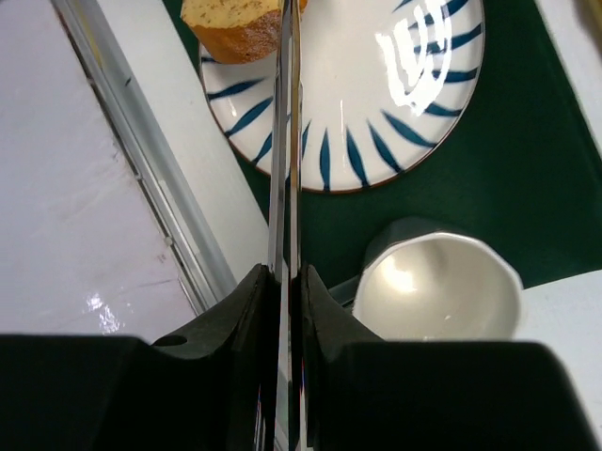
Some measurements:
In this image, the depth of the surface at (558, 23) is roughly 26 centimeters.
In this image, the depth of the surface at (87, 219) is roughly 34 centimeters.
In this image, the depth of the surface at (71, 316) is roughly 37 centimeters.
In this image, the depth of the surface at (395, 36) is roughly 26 centimeters.
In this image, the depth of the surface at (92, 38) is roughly 32 centimeters.
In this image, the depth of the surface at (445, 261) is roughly 28 centimeters.
